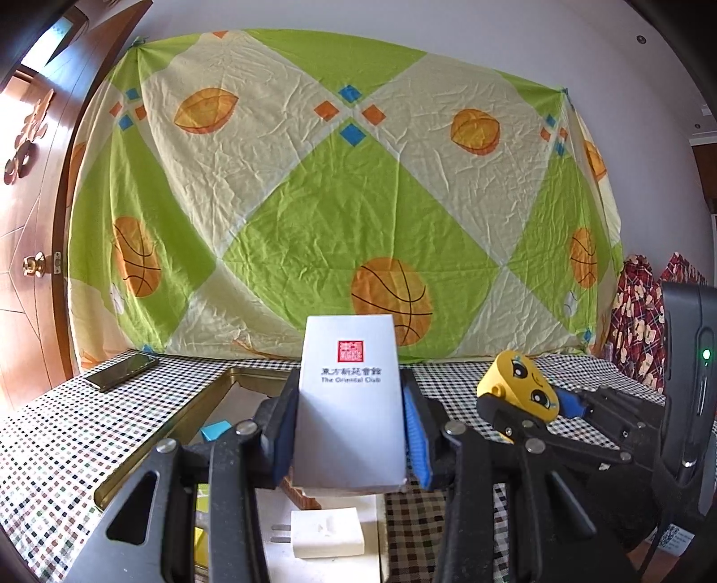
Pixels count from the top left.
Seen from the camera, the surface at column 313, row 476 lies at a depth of 0.08 meters.
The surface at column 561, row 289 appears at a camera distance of 0.52 meters.
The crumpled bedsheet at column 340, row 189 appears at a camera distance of 0.44 meters.
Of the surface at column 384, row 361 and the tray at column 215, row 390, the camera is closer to the surface at column 384, row 361.
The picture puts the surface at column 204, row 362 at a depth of 0.47 meters.
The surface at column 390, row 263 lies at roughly 0.47 meters from the camera.
